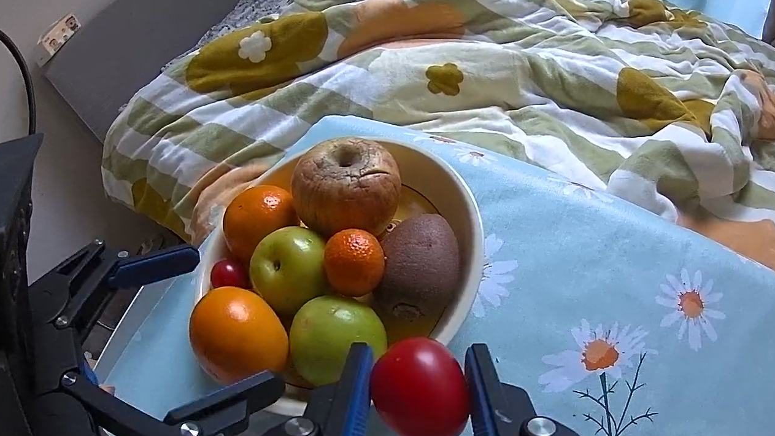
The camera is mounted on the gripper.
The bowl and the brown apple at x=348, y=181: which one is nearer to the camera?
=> the brown apple
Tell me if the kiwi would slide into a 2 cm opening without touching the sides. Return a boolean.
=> false
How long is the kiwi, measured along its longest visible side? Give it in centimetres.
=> 6.3 cm
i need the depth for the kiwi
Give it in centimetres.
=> 19.8 cm
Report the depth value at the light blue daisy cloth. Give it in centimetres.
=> 19.6 cm
